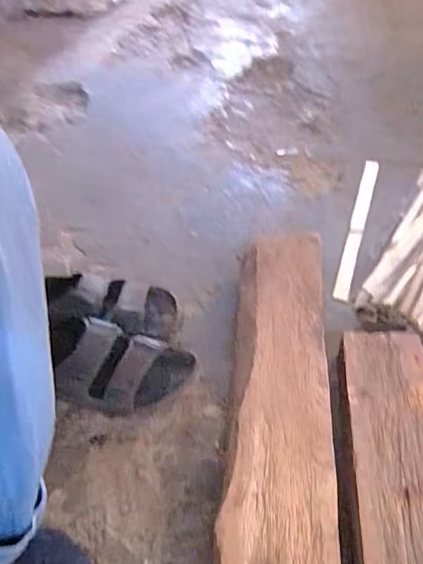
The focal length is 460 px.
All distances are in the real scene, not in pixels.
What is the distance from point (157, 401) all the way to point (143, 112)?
809 millimetres

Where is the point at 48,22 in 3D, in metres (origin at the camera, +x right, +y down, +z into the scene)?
(-0.417, -0.666, 1.602)

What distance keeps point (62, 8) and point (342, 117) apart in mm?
947

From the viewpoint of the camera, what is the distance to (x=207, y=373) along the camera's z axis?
0.599m

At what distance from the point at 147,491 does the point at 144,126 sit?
2.789ft

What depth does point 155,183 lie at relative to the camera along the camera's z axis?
3.241 feet

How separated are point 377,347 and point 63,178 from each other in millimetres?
722

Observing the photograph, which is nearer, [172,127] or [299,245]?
[299,245]

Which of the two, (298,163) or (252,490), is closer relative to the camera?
(252,490)

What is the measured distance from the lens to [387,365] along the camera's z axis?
531 millimetres

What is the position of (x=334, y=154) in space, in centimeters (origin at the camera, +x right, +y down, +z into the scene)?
(25.9, -24.7, 99.8)

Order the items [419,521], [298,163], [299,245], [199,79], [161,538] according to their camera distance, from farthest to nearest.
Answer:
[199,79], [298,163], [299,245], [161,538], [419,521]

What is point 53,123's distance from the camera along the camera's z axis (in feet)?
3.794

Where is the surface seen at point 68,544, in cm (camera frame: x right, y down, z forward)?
(-15.1, 27.5, 46.1)

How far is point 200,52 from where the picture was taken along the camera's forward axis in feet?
4.499

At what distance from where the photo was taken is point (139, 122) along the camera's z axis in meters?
1.175

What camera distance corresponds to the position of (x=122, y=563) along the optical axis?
17.45 inches

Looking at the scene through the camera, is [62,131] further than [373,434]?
Yes

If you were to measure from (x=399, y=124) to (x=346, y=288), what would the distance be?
50.8 centimetres

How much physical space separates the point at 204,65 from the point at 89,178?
1.654 ft

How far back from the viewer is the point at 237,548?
1.276 ft

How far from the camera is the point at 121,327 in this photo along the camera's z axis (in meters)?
0.605

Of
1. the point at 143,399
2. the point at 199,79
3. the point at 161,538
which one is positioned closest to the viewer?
the point at 161,538
